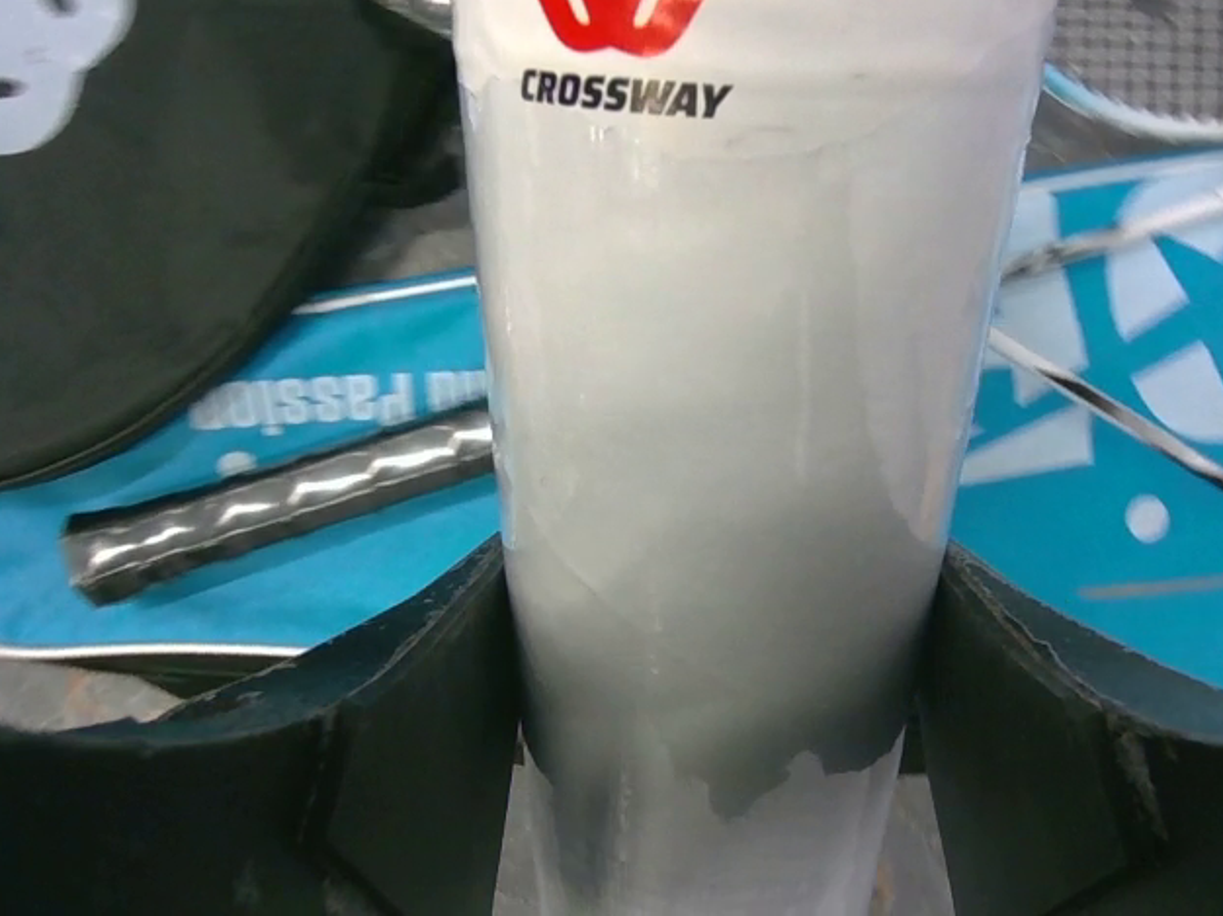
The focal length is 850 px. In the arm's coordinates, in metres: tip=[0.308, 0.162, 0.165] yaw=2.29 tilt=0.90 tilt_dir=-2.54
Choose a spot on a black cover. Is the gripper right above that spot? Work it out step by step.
Black cover: pixel (124, 241)
Going straight down, the gripper lands at: (723, 545)
Offset right in the picture ≈ -0.164 m
Offset up in the picture ≈ 0.078 m
Picture right, in the arm's axes = (cos(yaw), sin(yaw)) = (cos(2.29), sin(2.29)) = (-0.659, 0.752)
Picture up, in the arm's axes = (-sin(yaw), cos(yaw)) = (-0.752, -0.659)
Move = offset right × picture right + offset up × picture up = -0.164 × (-0.659, 0.752) + 0.078 × (-0.752, -0.659) = (0.049, -0.175) m
New position = tip + move = (0.308, 0.162) + (0.049, -0.175) = (0.357, -0.013) m
Distance to move = √(0.049² + (-0.175)²) = 0.182 m
Lined up (within 0.02 m)? 0.182 ≥ 0.02, so no
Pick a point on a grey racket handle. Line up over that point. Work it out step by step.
Grey racket handle: pixel (135, 545)
Going straight down, the gripper lands at: (723, 545)
Offset right in the picture ≈ -0.159 m
Offset up in the picture ≈ -0.012 m
Picture right, in the arm's axes = (cos(yaw), sin(yaw)) = (cos(2.29), sin(2.29)) = (-0.659, 0.752)
Picture up, in the arm's axes = (-sin(yaw), cos(yaw)) = (-0.752, -0.659)
Move = offset right × picture right + offset up × picture up = -0.159 × (-0.659, 0.752) + (-0.012) × (-0.752, -0.659) = (0.114, -0.112) m
New position = tip + move = (0.308, 0.162) + (0.114, -0.112) = (0.422, 0.050) m
Distance to move = √(0.114² + (-0.112)²) = 0.160 m
Already lined up (within 0.02 m)? 0.160 ≥ 0.02, so no
